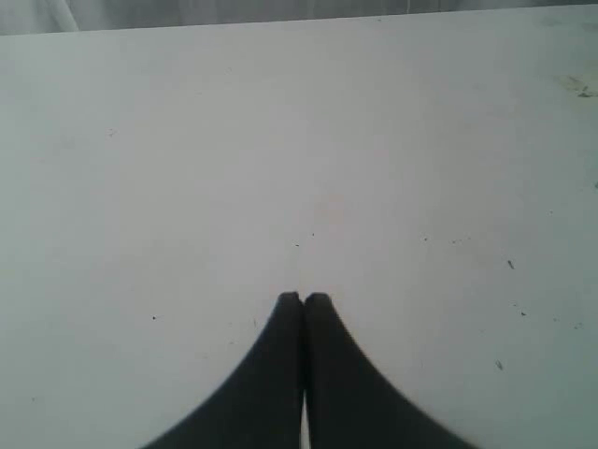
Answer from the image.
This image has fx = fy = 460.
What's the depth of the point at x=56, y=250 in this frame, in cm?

33.8 cm.

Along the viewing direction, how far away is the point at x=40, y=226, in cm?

36.0 cm.

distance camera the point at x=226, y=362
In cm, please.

25.7 cm.

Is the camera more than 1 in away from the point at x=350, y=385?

Yes.

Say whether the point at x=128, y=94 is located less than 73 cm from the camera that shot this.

Yes.

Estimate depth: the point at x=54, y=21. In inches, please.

30.2 in.

